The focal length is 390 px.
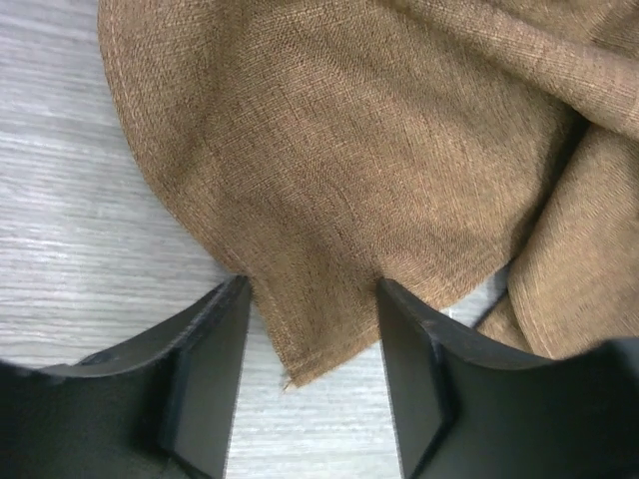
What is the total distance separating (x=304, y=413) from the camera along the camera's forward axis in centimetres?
17.1

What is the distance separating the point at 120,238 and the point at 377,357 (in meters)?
0.116

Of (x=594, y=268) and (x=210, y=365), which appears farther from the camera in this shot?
(x=594, y=268)

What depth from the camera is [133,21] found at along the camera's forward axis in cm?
11.9

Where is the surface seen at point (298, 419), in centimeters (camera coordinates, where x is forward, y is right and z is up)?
(17.1, -1.0, -7.8)

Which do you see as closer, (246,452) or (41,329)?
(41,329)

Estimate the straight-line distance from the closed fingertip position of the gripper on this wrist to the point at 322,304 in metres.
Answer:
0.011

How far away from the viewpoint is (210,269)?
0.149 meters

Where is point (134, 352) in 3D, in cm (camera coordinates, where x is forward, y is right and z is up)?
(7.9, -3.8, -2.3)

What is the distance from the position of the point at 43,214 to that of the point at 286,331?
9.6cm

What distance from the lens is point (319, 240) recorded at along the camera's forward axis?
0.151 m

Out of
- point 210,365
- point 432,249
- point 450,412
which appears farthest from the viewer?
point 432,249

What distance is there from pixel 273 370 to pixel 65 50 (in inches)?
5.39

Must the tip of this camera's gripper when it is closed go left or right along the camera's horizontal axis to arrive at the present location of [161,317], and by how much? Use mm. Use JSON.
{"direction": "left", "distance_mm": 57}

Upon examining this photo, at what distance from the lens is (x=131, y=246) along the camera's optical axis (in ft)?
0.463

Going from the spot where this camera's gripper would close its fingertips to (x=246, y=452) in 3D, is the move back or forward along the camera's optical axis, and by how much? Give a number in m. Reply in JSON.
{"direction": "forward", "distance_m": 0.019}

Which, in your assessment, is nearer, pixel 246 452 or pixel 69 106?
pixel 69 106

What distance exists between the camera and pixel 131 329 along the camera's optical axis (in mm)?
147

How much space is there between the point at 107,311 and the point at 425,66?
149mm

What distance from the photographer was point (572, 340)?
187mm

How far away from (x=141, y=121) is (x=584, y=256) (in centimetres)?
18.9

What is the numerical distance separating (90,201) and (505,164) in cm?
16.0

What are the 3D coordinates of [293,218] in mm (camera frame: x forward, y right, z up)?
(147, -10, 9)

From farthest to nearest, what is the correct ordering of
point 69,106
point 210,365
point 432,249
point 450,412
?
point 432,249, point 69,106, point 210,365, point 450,412

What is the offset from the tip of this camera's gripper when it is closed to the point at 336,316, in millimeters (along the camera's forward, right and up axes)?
(9, 10, -12)

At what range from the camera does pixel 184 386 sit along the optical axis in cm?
7.8

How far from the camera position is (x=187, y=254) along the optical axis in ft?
0.480
